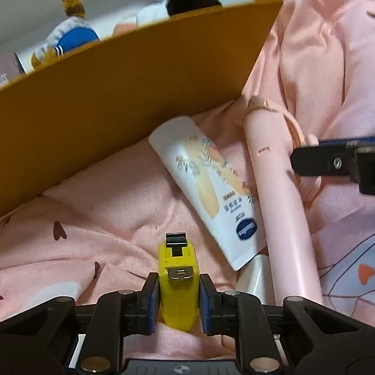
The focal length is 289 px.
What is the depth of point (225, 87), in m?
0.221
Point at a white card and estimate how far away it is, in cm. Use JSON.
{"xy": [250, 278], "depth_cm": 17.6}
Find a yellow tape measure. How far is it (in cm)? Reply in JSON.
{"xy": [178, 283], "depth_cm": 12.9}
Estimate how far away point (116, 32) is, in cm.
21.3
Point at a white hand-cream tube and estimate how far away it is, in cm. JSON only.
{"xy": [210, 190], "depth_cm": 19.5}
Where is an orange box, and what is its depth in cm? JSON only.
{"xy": [71, 135], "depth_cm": 17.3}
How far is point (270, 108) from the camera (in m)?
0.215
